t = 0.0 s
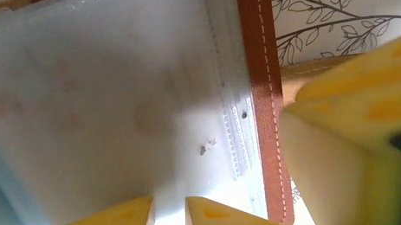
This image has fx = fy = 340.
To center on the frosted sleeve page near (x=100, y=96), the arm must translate left.
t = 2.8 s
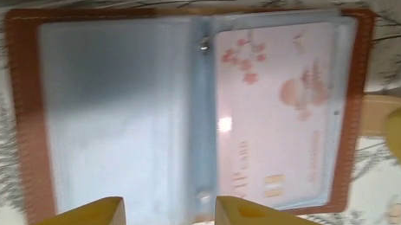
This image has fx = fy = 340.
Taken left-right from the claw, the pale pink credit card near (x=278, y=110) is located 0.048 m to the right.
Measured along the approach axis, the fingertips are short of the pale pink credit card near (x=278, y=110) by 0.060 m.
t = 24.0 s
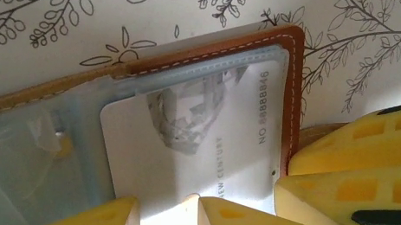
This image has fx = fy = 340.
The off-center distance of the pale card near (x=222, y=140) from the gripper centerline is 0.015 m to the right.
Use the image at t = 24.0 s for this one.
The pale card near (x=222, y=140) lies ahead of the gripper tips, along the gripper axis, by 0.013 m.
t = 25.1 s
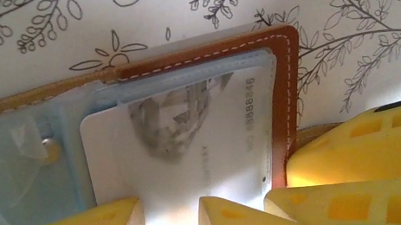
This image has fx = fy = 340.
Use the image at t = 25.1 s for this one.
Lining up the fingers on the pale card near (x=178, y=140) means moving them 0.002 m to the right and 0.019 m up.
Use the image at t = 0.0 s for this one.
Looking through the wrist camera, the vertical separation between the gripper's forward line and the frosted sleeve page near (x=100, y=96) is 0.034 m up.
